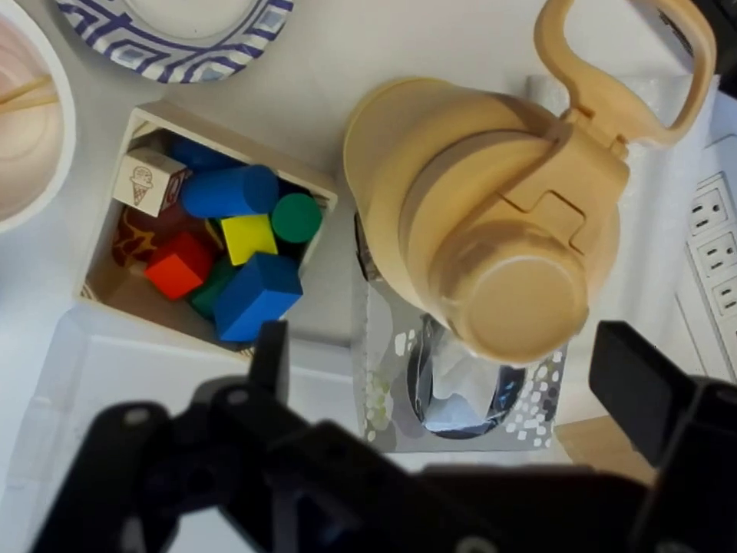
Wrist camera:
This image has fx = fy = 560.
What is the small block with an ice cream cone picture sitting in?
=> An open wooden box
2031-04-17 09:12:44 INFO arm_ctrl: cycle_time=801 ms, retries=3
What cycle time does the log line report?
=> The log line reports a cycle time of 801 ms.
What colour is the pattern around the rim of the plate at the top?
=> The pattern on the plate's rim is blue.
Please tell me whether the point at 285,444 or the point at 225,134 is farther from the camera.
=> point at 225,134
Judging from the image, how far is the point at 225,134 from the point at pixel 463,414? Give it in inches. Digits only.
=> 8.8
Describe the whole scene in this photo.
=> A cluttered white surface is seen from above, with a box of colourful blocks, a large bottle with a carrying loop, a patterned plate and part of a bowl. Power outlets are visible at the right edge. Dark gripper parts fill much of the bottom of the view.
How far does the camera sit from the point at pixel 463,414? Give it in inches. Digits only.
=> 11.4
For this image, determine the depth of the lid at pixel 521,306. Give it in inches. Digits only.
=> 6.5
